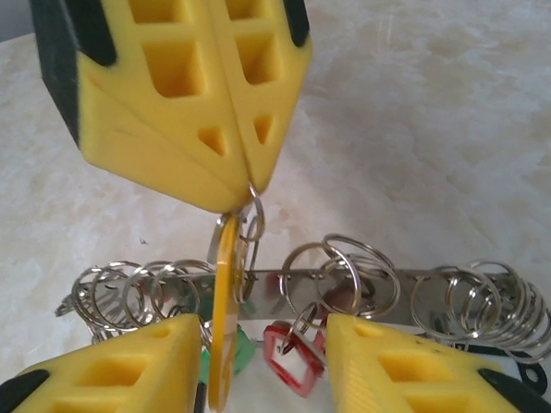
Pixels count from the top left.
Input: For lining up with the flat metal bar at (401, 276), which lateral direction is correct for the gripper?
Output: Right.
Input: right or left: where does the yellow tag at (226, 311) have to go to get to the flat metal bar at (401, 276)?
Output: Right.
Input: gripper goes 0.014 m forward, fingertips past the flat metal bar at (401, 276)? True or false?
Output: False.
